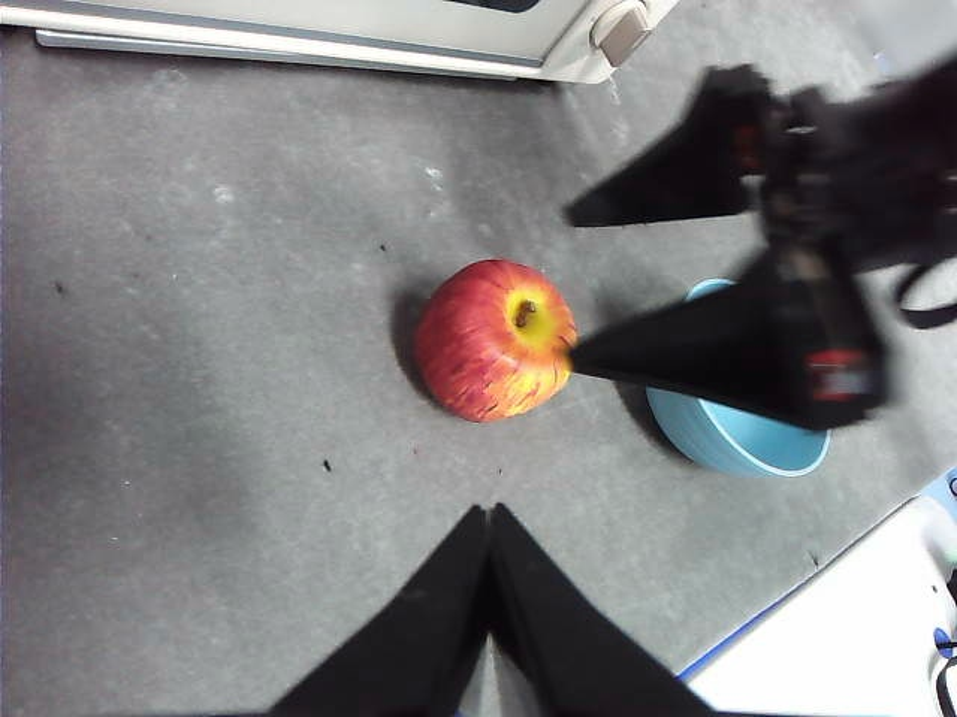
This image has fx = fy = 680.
### what sideways move puts the gripper in line with the bowl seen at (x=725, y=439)?
A) right 4.6 inches
B) left 4.6 inches
A) right 4.6 inches

### How far the fingers are from the apple?
A) 7.0 inches
B) 22.0 inches
C) 12.4 inches
A) 7.0 inches

